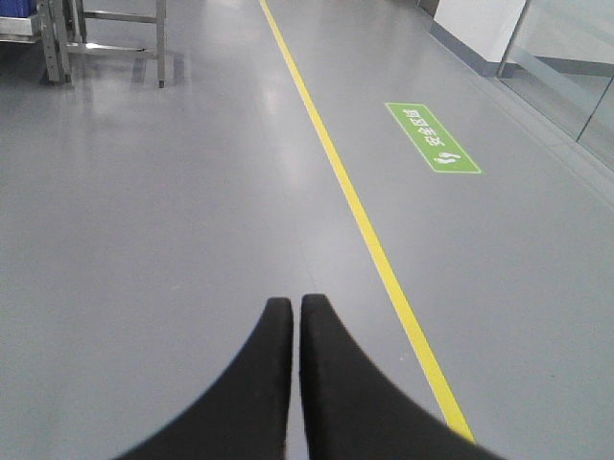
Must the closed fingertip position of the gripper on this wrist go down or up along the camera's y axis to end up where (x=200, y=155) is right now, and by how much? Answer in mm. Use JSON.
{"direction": "up", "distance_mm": 259}

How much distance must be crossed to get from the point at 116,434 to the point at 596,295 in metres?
1.620

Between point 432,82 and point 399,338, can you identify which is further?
point 432,82

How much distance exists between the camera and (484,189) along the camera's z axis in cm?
218.1

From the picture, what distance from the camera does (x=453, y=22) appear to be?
3804 mm

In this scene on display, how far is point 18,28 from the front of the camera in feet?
6.772

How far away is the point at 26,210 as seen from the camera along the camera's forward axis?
1599 millimetres

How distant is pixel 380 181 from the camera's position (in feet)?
6.856

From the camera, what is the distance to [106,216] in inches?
64.36

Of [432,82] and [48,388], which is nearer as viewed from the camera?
[48,388]

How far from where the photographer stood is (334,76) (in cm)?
302.0

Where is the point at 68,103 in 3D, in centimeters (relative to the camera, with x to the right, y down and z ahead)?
(-105.9, -49.2, 222.4)

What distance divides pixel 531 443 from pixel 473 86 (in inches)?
102.19

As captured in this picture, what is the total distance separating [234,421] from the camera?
2.60 inches

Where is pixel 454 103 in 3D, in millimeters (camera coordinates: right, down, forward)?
(995, -667, 2981)

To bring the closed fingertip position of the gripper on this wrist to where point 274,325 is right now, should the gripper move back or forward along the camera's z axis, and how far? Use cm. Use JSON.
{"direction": "back", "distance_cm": 2.2}

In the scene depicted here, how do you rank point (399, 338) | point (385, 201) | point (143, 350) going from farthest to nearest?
1. point (385, 201)
2. point (399, 338)
3. point (143, 350)

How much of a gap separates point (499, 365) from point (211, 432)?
4.955 ft

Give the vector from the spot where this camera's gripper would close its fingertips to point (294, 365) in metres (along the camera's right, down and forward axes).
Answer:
(-0.003, 0.250, 0.727)

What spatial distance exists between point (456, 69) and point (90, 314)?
121.83 inches

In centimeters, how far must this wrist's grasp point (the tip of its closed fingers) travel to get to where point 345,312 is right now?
136.6

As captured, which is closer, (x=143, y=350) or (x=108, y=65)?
(x=143, y=350)

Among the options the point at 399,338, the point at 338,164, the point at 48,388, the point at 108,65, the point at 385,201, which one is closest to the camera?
the point at 48,388

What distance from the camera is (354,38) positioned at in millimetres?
3717

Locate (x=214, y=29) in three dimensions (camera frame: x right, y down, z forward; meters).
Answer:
(-0.576, -1.280, 3.376)

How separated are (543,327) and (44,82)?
2.411 meters

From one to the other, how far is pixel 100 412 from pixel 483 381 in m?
0.998
